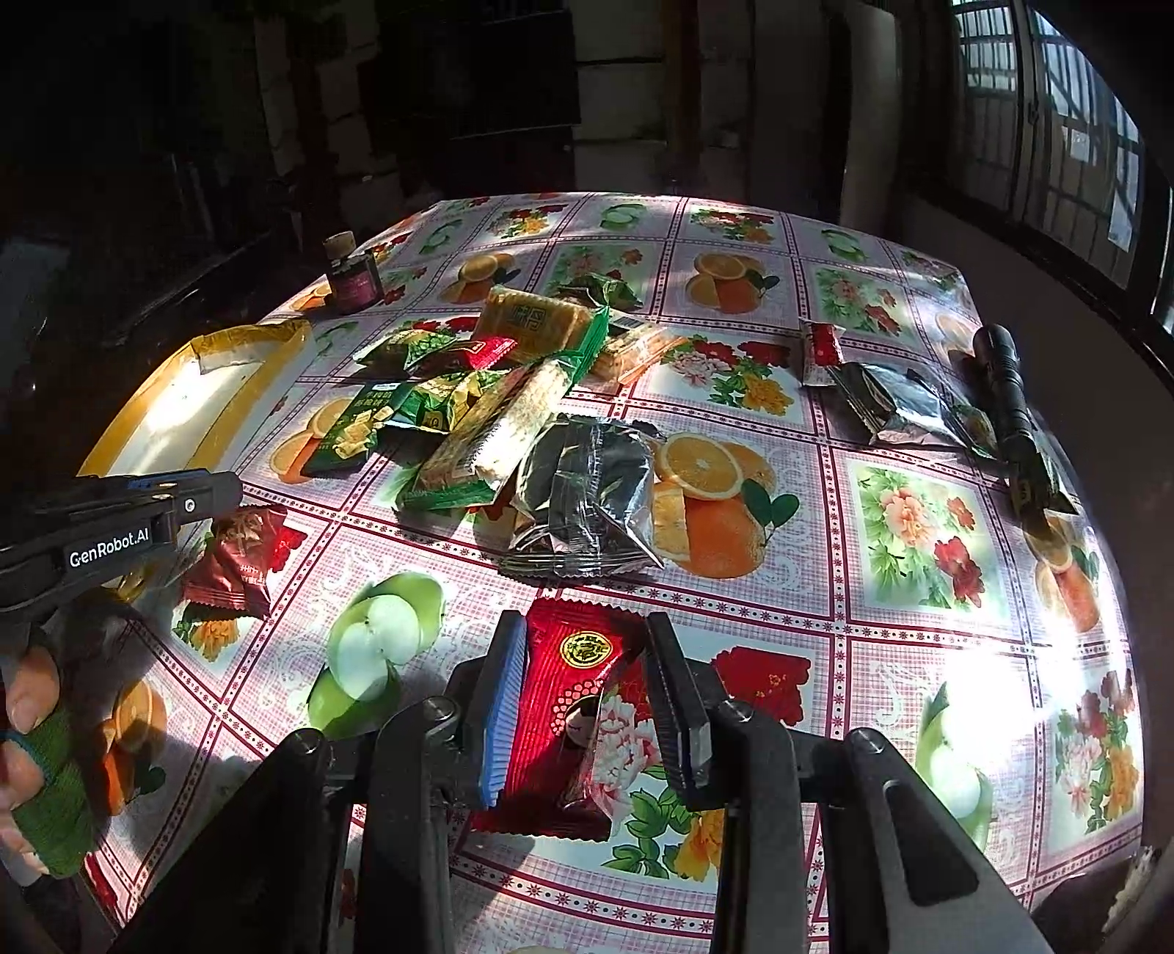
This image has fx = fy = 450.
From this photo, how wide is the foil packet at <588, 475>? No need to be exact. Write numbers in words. six centimetres
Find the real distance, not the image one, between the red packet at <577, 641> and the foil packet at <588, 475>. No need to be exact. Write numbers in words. nine centimetres
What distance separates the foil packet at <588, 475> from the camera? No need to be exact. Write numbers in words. nineteen centimetres
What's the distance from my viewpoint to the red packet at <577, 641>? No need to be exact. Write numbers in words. eleven centimetres
